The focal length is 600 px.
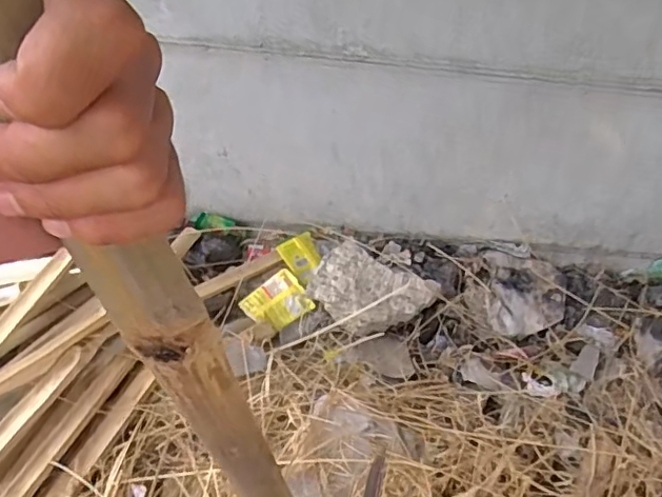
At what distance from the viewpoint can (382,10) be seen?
3.245 feet

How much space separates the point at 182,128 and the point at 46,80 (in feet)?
3.360

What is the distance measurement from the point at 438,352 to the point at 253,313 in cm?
35.9

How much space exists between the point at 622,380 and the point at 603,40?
0.611 metres

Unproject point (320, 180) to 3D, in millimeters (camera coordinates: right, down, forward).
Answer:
(-21, -136, 1198)

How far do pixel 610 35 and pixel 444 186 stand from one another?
0.393m

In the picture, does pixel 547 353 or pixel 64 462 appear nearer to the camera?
pixel 64 462

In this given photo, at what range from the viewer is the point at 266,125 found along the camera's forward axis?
3.740 feet

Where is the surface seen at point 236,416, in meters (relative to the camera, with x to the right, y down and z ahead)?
(-0.052, 0.092, 0.327)

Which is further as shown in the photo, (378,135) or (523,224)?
(523,224)

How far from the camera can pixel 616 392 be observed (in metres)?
1.089

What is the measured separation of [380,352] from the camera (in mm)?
1094

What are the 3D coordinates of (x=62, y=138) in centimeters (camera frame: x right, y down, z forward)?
(-7.2, -2.9, 16.0)

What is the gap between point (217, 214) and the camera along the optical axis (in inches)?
49.26

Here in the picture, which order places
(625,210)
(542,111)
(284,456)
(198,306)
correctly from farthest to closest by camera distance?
1. (625,210)
2. (542,111)
3. (284,456)
4. (198,306)

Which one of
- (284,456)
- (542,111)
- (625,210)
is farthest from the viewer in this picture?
(625,210)

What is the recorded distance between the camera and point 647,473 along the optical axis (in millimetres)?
914

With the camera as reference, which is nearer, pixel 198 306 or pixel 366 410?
pixel 198 306

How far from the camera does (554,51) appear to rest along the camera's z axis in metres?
1.035

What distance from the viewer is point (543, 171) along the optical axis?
1.182 m

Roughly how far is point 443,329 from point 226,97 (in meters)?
0.599

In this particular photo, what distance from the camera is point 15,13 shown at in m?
0.150

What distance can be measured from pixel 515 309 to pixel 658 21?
0.567 metres
